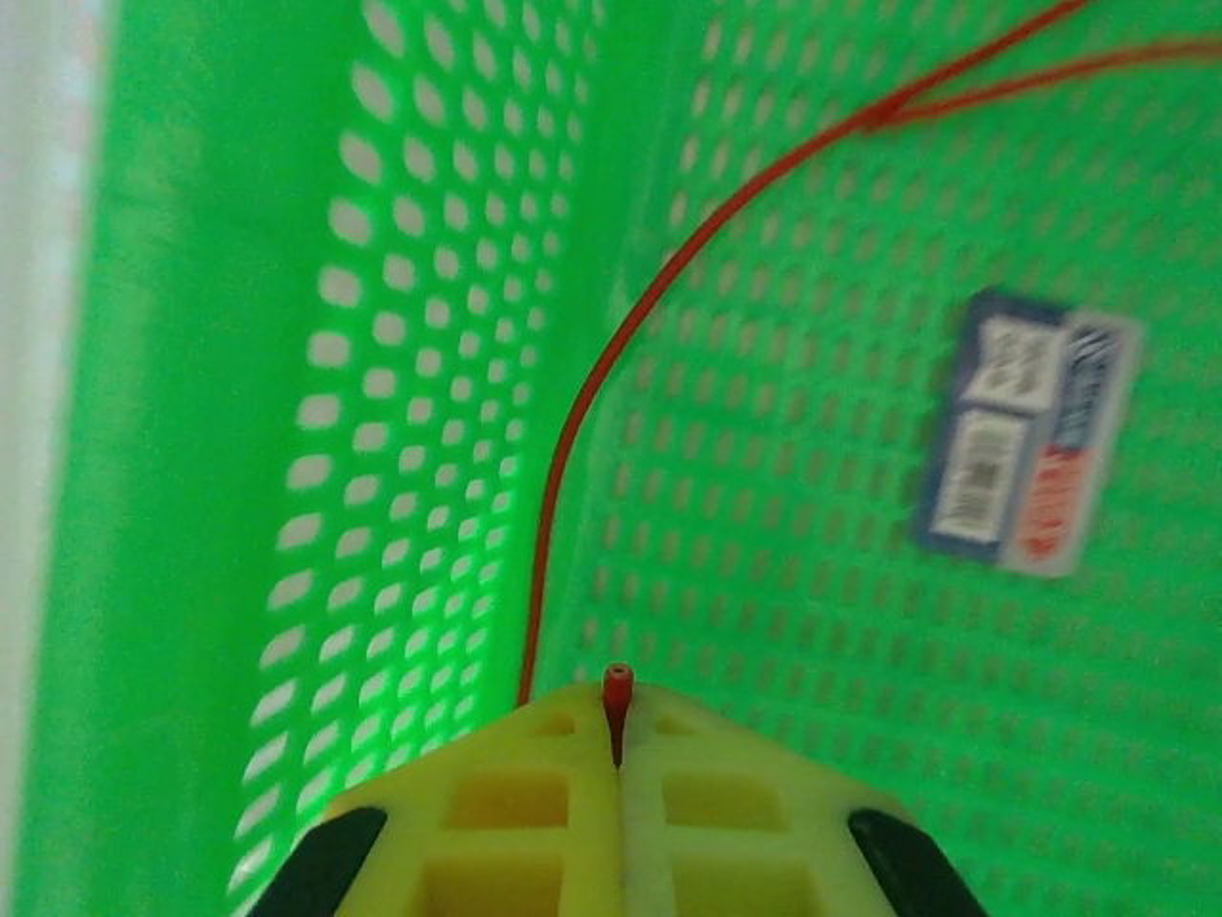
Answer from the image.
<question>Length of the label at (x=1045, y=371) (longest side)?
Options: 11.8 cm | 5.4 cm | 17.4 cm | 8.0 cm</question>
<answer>5.4 cm</answer>
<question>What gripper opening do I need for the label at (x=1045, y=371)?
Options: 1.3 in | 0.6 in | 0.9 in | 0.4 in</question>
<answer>1.3 in</answer>
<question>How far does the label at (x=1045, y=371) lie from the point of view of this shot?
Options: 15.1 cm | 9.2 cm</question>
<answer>15.1 cm</answer>
